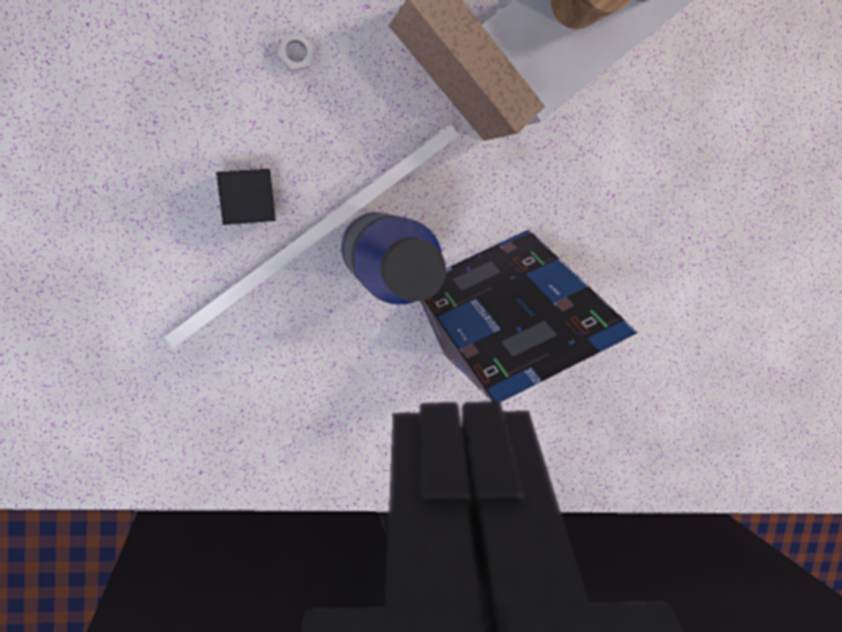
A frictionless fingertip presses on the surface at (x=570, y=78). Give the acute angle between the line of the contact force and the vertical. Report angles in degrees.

0

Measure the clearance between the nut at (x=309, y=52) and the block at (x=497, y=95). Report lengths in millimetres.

50

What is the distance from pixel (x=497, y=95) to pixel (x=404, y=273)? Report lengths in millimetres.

130

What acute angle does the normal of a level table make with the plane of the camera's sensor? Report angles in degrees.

74

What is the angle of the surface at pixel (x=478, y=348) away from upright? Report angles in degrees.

26

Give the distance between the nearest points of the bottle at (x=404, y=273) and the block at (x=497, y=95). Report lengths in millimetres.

78

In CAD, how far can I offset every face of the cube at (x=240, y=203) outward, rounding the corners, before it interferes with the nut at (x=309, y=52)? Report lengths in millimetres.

61

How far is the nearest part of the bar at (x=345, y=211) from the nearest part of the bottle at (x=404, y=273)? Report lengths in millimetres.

5

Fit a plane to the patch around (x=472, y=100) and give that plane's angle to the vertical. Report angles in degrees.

0

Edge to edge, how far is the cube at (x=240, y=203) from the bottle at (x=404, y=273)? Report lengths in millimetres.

43

